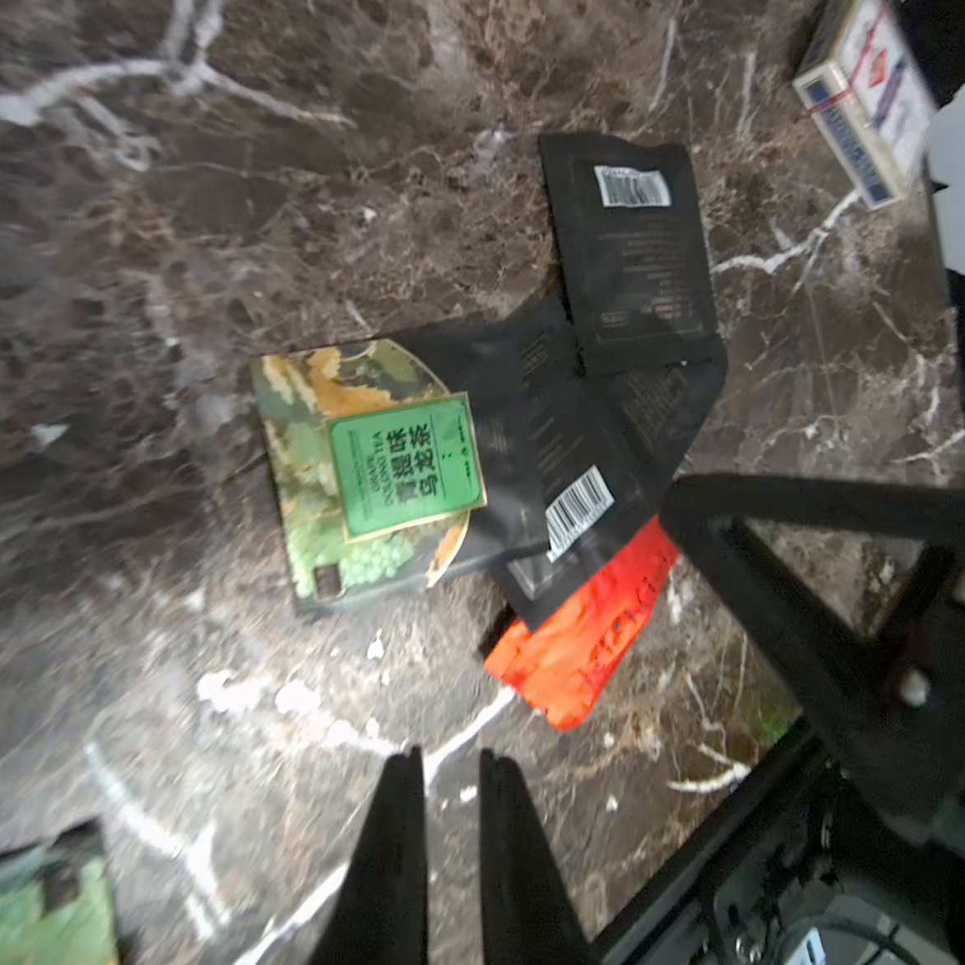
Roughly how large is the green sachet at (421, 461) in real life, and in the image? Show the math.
Physical span ≈ 8.9 cm
Edges: (277, 487), (530, 442)
Apparent span = √((530 − 277)² + (487 − 442)²) = 257 px
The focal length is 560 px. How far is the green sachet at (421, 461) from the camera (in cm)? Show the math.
Depth = focal length × physical span / apparent span = 560 × 8.9 / 257 = 19.4 cm
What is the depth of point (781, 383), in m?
0.286
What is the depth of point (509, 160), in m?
0.208
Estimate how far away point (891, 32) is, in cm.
28.7
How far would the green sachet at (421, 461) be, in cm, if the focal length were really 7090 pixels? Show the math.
Depth = focal length × physical span / apparent span = 7090 × 8.9 / 257 = 245.5 cm
